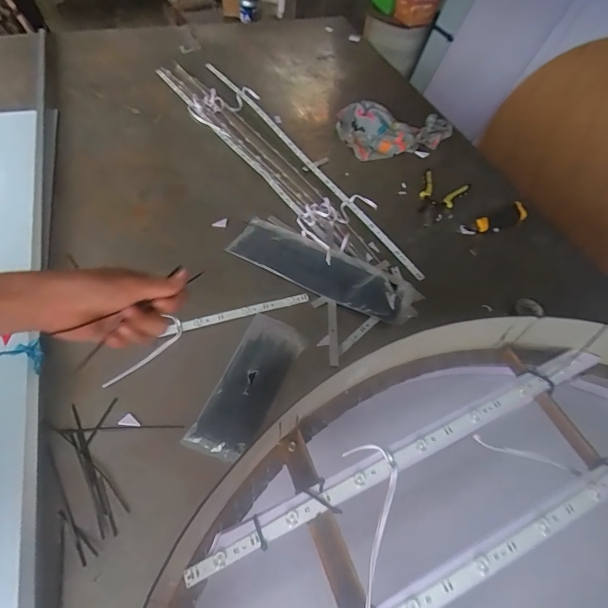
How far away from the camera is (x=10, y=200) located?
1.428 metres

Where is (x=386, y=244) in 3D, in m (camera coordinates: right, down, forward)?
(0.161, -0.115, 0.765)

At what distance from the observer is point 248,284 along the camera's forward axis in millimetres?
683

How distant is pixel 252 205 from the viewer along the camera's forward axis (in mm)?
839

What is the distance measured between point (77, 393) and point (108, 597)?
0.248 m

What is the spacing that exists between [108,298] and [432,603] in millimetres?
399

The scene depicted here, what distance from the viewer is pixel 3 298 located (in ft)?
1.094

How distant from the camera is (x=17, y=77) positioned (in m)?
1.305

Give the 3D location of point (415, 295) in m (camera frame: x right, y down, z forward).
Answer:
(0.182, -0.014, 0.645)

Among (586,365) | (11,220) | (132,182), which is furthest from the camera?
(11,220)

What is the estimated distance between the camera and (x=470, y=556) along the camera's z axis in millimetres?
368

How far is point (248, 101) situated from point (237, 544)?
0.997 meters

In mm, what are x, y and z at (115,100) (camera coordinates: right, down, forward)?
(-494, -533, 1033)

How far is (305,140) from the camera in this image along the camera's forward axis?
1040 millimetres

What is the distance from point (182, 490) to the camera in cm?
48.8

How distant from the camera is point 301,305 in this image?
66.3 centimetres

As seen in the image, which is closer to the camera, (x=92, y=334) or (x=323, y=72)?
(x=92, y=334)

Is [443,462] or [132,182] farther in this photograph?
[132,182]

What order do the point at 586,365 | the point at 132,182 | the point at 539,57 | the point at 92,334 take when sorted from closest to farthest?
the point at 92,334 → the point at 586,365 → the point at 132,182 → the point at 539,57

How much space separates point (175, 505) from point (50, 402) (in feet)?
0.731

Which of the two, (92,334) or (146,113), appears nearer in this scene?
(92,334)

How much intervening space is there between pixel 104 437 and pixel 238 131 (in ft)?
2.373

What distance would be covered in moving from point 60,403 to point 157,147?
26.35 inches
